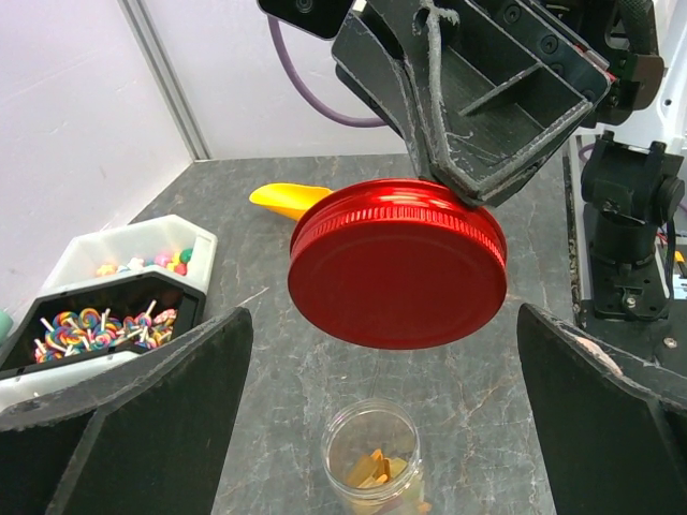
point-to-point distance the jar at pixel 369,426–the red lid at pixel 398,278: 23 cm
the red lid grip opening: 6 cm
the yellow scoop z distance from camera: 67 cm
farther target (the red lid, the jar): the jar
